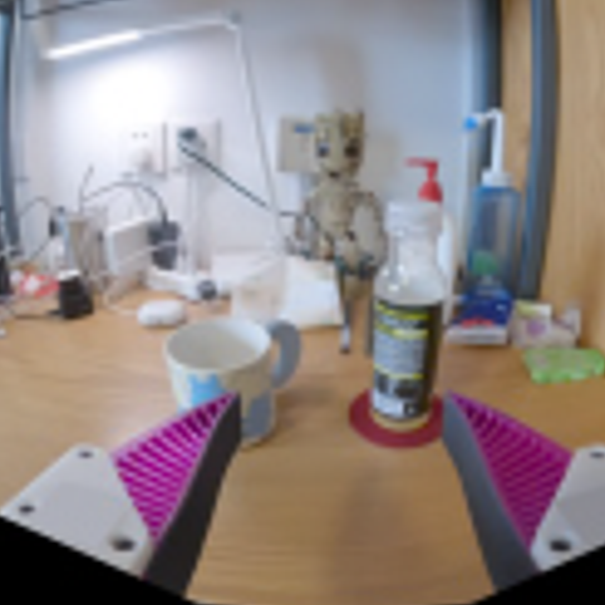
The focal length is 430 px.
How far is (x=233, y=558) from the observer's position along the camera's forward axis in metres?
0.235

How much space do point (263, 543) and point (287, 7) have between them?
694mm

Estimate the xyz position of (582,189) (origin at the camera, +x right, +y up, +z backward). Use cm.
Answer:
(32.4, 11.9, -40.8)

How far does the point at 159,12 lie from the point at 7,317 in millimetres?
537

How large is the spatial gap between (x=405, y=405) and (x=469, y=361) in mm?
147

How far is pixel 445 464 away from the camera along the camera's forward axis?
0.997 feet

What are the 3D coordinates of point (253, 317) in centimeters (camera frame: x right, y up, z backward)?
(-5.8, -1.8, -50.5)

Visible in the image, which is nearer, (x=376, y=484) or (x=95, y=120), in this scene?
(x=376, y=484)

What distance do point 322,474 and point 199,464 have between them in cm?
22.2

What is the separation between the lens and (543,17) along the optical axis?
0.376 meters

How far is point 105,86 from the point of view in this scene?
2.003 ft

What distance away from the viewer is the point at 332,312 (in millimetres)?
509

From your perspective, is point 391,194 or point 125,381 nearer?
point 125,381

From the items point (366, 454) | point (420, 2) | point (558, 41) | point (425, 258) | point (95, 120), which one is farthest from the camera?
point (95, 120)

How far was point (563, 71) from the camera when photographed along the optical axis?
398 millimetres

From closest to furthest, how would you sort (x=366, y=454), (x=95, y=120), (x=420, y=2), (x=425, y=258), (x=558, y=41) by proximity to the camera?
(x=425, y=258) < (x=366, y=454) < (x=558, y=41) < (x=420, y=2) < (x=95, y=120)

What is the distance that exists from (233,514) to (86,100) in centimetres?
68.4

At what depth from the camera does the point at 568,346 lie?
1.368ft

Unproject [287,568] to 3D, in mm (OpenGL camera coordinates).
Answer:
(-13, -168, -229)

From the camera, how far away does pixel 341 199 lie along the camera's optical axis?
1.794 feet

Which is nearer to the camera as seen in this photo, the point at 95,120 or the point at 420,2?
the point at 420,2

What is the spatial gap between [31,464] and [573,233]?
2.023ft

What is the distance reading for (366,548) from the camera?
24.1cm
